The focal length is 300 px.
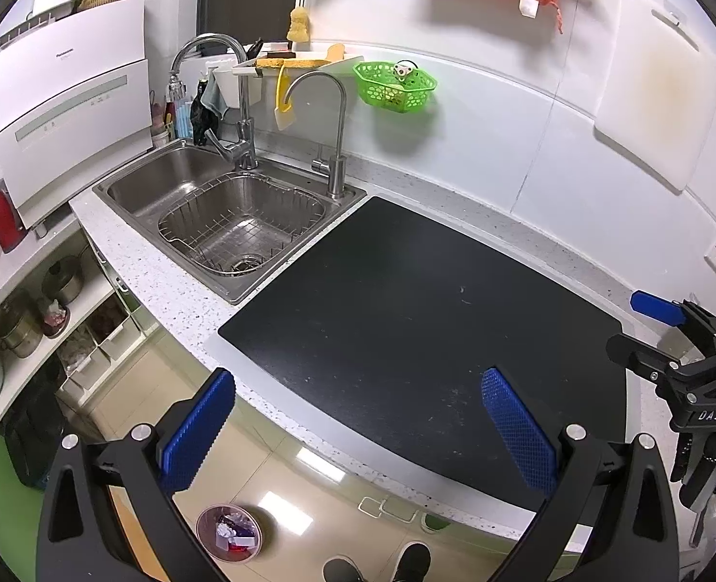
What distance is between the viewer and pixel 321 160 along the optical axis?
0.593 meters

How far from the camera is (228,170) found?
753mm

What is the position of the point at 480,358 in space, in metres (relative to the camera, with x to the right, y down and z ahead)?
(0.175, 0.096, 0.390)

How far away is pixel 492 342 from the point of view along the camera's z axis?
0.411 metres

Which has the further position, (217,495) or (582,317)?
(217,495)

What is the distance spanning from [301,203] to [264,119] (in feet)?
1.081

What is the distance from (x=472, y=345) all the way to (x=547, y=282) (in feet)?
0.886

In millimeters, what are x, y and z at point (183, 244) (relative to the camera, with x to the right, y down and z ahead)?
(-330, -87, 490)

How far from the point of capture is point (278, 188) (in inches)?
25.41

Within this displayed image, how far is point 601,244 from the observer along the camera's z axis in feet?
1.529

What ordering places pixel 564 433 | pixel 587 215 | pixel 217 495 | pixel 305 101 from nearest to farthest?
pixel 564 433 → pixel 587 215 → pixel 305 101 → pixel 217 495

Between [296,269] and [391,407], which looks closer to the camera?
[391,407]

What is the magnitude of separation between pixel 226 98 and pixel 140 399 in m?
1.224

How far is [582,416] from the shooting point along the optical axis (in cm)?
32.8

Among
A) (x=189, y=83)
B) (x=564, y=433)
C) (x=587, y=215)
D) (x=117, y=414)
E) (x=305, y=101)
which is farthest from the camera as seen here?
(x=117, y=414)

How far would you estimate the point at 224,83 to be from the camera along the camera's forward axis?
0.553 m

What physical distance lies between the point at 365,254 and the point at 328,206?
17.2 cm

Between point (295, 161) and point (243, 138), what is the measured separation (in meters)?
0.161

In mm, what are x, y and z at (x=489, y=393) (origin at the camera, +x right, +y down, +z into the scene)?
(51, 40, 101)

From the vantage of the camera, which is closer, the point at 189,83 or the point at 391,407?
the point at 391,407

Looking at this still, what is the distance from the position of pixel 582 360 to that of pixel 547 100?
46.8 centimetres

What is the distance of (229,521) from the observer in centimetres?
70.9

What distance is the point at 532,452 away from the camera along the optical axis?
0.068m
